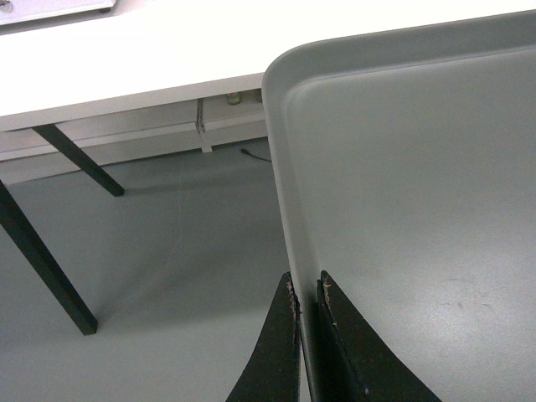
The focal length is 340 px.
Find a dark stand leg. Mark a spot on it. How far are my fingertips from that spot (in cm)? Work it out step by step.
Where the fingertips would meet: pixel (305, 285), depth ≈ 10.0 cm
Dark stand leg: pixel (13, 221), depth ≈ 68.9 cm
Forward = object depth − fingertip depth = 68.9 − 10.0 = 58.9 cm
Right of the fingertips ≈ -54.4 cm
Down from the fingertips ≈ 0.3 cm
Total distance = √(forward² + right² + down²) = √(58.9² + (-54.4)² + 0.3²) = 80.2 cm
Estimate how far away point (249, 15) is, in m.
0.48
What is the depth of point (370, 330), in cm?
7.4
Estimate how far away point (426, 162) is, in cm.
13.2
